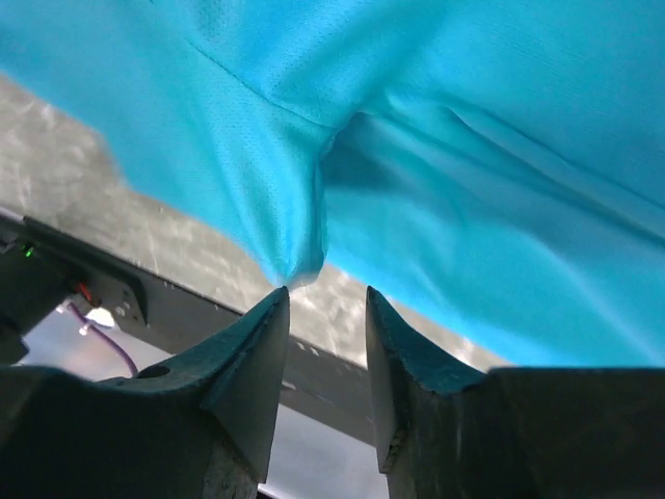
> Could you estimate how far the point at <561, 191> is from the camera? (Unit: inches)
~5.9 in
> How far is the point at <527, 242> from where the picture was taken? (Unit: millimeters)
~166 mm
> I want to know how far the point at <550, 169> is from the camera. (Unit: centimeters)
~14.5 cm
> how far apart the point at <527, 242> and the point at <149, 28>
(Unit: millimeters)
~177 mm
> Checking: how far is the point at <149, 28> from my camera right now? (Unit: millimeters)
~164 mm
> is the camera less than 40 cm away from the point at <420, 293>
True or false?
true
